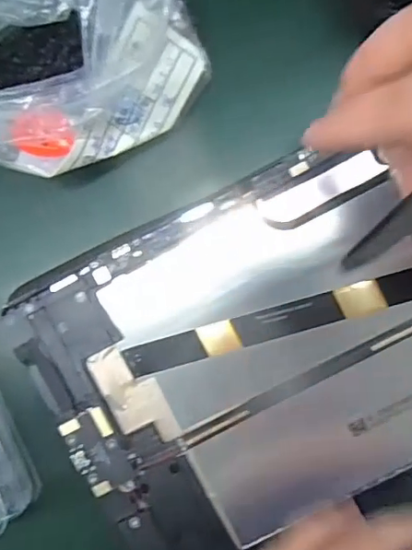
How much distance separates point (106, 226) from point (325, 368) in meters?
0.135

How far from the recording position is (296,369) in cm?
23.0

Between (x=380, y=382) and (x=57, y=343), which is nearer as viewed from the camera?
(x=57, y=343)

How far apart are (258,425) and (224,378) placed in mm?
139

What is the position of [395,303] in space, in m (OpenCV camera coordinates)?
(0.083, 0.013, 0.229)

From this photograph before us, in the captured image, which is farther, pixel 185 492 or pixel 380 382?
pixel 380 382

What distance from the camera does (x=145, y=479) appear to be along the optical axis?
233mm

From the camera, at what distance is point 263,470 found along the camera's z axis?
0.349 m

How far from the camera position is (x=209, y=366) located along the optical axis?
0.234 m

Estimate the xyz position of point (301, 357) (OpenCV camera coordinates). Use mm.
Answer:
(42, 37, 231)

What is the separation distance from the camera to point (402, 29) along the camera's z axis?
15.6 centimetres

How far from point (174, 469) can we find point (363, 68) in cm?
17.5

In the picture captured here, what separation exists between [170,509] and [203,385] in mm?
58

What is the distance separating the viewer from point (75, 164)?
0.231 meters

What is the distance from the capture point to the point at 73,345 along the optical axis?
0.235 metres

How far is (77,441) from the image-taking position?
0.234 metres

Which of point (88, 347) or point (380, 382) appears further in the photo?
point (380, 382)

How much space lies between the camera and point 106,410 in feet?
0.768

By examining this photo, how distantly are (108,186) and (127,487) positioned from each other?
14.8cm

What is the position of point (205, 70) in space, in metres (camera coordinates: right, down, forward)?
(0.000, -0.089, 0.245)

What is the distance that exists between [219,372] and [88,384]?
2.32 inches
